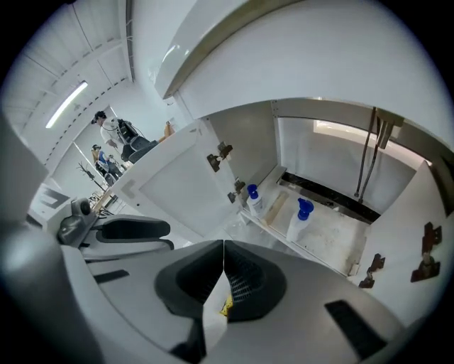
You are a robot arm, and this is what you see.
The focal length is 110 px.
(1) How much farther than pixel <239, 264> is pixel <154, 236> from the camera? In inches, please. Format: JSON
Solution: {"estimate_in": 2.2}
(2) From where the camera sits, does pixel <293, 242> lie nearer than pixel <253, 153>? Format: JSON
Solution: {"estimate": true}
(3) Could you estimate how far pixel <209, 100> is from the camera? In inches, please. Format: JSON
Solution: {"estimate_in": 6.7}
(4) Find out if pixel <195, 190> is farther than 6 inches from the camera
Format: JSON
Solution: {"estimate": true}
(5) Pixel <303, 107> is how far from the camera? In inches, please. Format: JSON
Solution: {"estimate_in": 13.9}
